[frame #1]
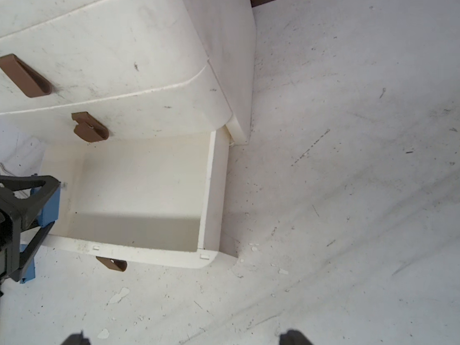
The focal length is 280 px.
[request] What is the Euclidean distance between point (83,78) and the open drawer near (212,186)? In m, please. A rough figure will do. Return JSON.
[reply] {"value_m": 0.14}
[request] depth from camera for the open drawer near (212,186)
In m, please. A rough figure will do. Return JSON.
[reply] {"value_m": 0.27}
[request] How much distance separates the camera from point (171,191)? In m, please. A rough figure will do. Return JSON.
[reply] {"value_m": 0.36}
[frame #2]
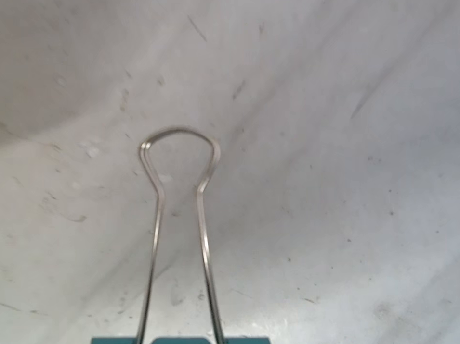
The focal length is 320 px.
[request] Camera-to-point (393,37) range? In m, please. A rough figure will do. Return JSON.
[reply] {"value_m": 0.17}
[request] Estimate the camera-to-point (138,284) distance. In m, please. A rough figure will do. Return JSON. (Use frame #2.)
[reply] {"value_m": 0.15}
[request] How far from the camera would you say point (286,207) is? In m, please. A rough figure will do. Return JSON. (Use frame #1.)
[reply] {"value_m": 0.32}
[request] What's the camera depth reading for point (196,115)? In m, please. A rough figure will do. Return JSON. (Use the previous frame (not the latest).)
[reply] {"value_m": 0.25}
